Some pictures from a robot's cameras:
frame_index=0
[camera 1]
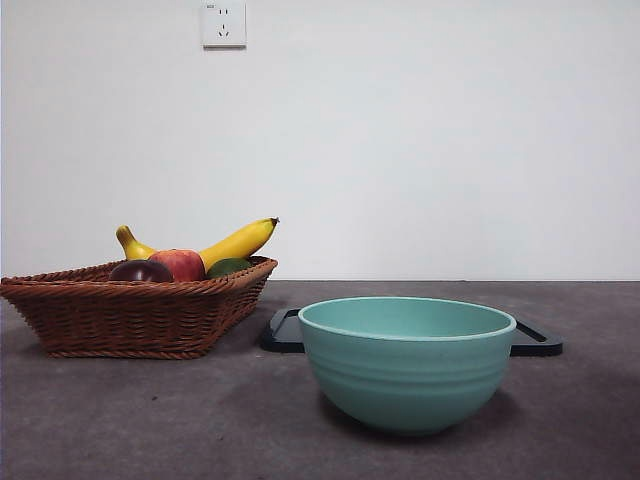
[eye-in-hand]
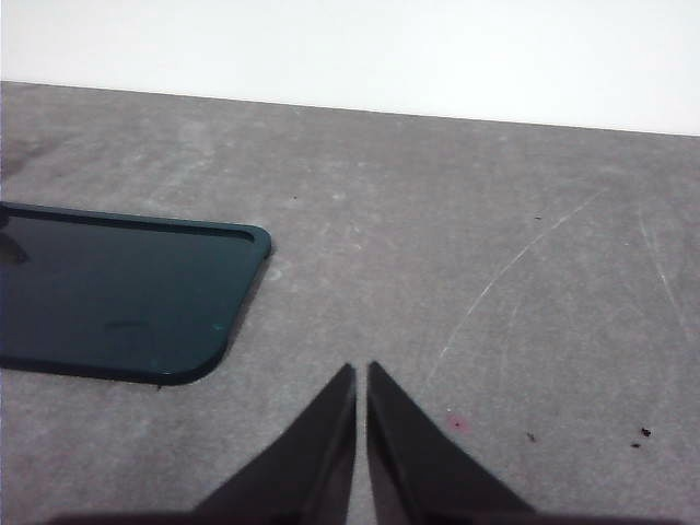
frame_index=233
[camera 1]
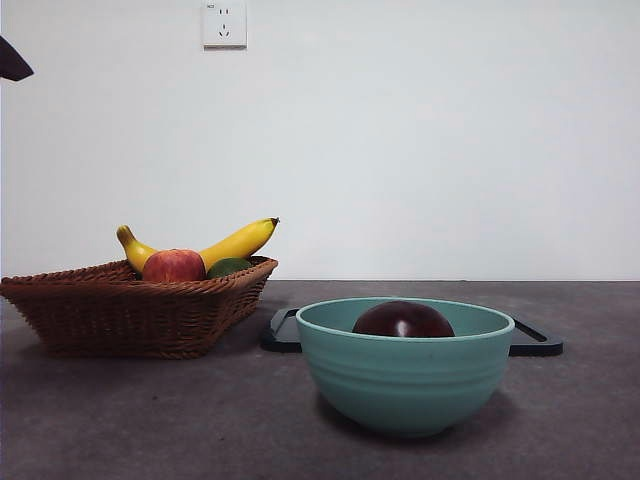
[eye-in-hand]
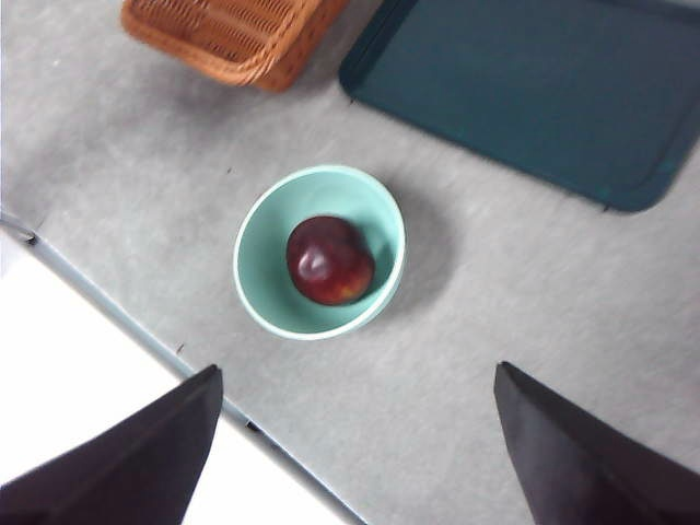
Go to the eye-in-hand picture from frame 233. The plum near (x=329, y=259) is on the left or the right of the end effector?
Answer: Left
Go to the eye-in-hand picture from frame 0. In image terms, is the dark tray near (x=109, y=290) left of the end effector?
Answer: Yes
